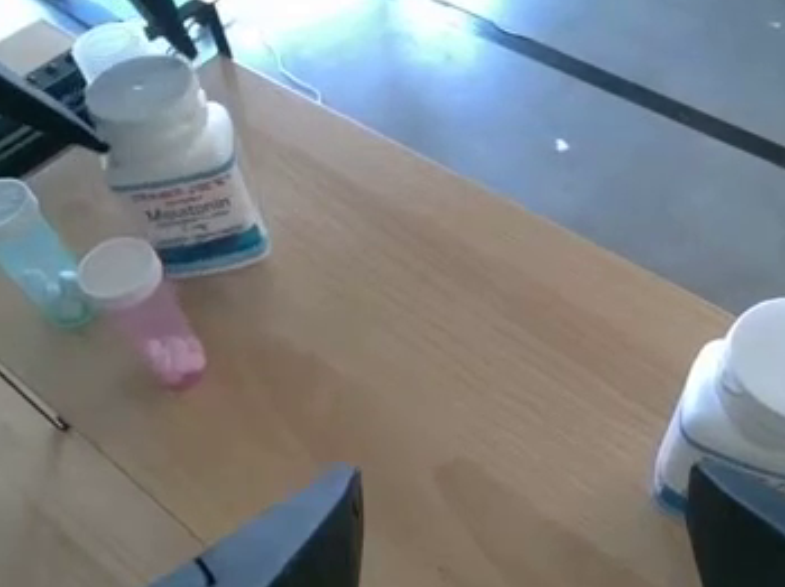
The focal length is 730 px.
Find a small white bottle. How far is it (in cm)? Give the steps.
Position in the image: (171, 162)
Endpoints: (139, 56), (206, 272)
Size in pixels = sqrt((206 - 139)**2 + (272 - 56)**2) = 226 px
Real size ~ 8.8 cm
Distance from the camera = focal length * real size / size in pixels = 730 * 8.8 / 226 = 28.4 cm
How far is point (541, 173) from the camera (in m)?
1.713
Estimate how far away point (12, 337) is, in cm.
29.8
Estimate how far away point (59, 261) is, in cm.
28.3
